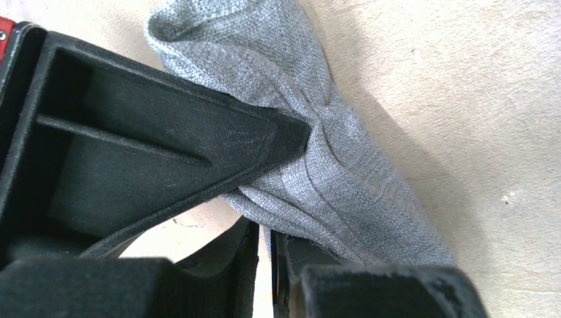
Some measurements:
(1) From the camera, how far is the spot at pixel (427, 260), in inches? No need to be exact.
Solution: 5 inches
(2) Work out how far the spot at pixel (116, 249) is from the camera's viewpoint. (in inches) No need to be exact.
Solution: 4 inches
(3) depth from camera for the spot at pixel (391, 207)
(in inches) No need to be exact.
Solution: 4 inches
